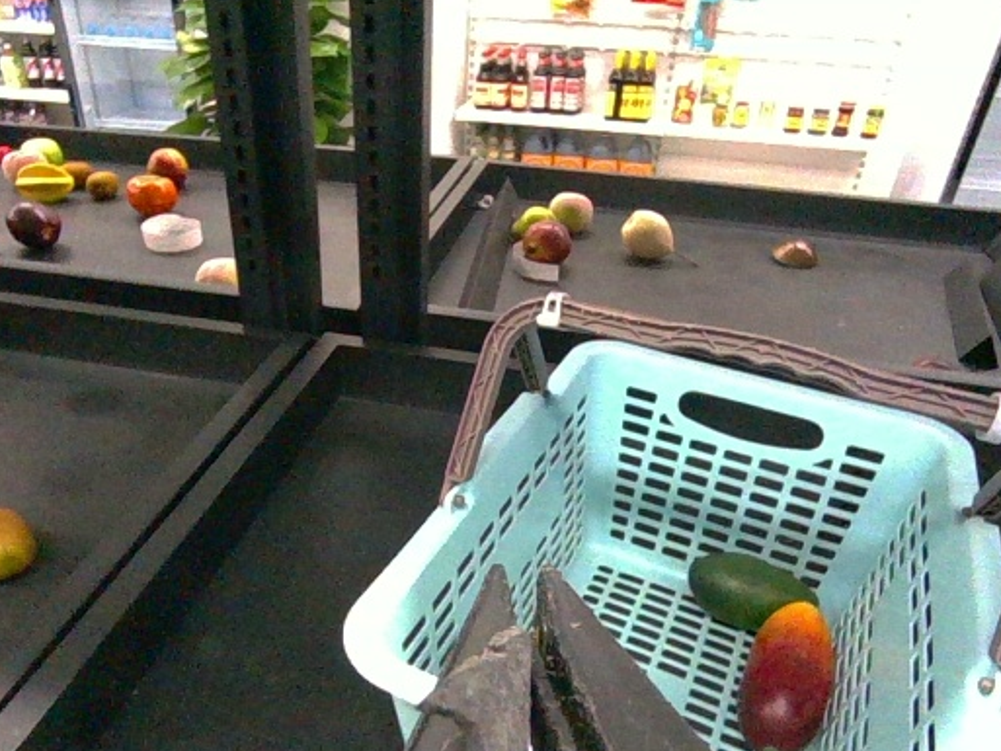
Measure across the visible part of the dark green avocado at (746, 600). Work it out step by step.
Physical span ~ 5.6 cm
Endpoints: (735, 627), (764, 561)
Span in the image = sqrt((764 - 735)**2 + (627 - 561)**2) = 72 px
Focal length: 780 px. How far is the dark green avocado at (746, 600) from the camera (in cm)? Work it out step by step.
Distance from the camera = focal length * physical span / span in the image = 780 * 5.6 / 72 = 60.7 cm
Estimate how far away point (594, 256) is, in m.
1.329
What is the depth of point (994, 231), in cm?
142.3
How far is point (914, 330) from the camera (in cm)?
112.1
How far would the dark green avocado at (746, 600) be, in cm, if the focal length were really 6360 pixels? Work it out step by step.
Distance from the camera = focal length * physical span / span in the image = 6360 * 5.6 / 72 = 494.7 cm
